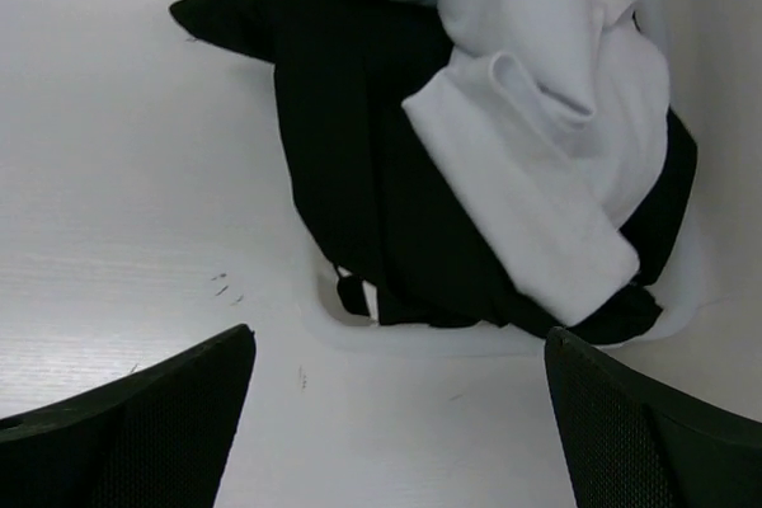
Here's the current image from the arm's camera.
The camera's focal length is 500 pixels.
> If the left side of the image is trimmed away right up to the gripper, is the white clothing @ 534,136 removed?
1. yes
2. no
2
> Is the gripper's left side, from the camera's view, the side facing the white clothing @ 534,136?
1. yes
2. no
2
